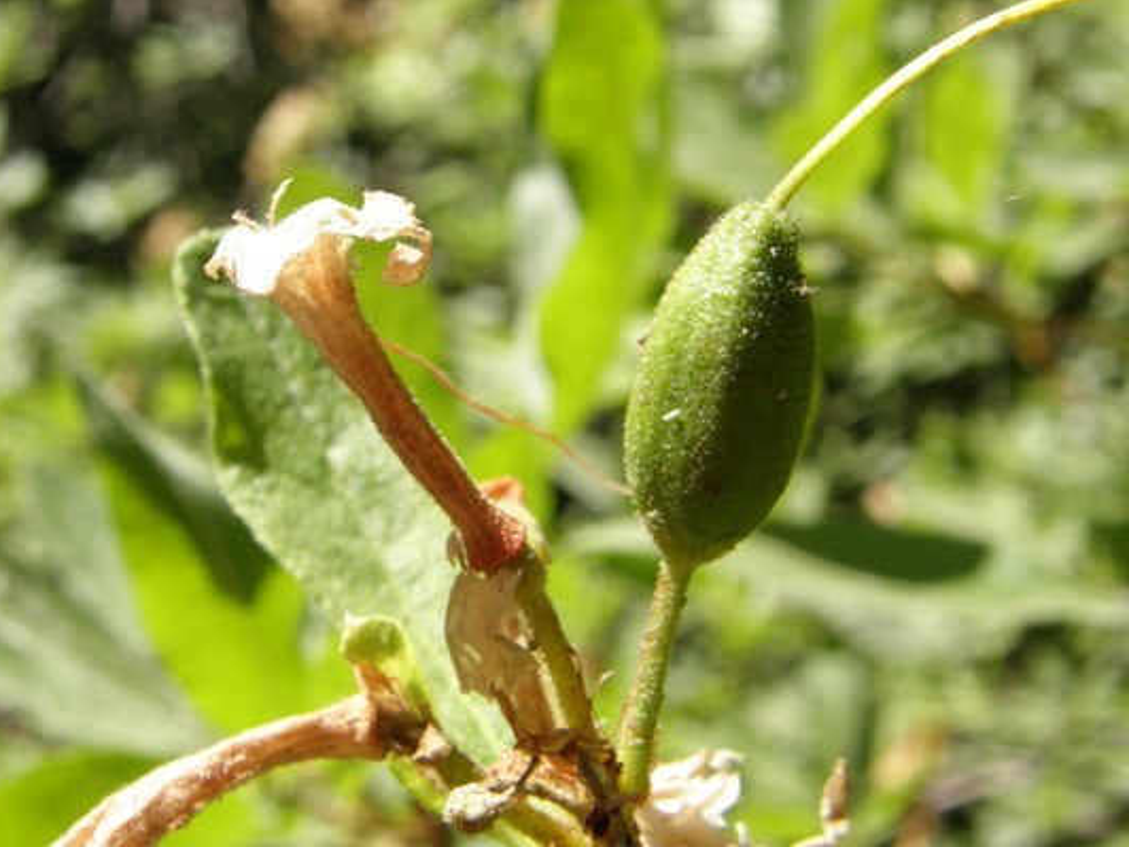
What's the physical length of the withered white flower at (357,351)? 1.4 centimeters
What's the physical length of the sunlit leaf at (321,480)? 2.2 centimeters
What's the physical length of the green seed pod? 1.2 centimeters
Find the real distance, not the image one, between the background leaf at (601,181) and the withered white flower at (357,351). 5.0 centimeters
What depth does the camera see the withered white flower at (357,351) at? 8.7 centimeters
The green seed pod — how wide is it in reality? 0.5 centimeters
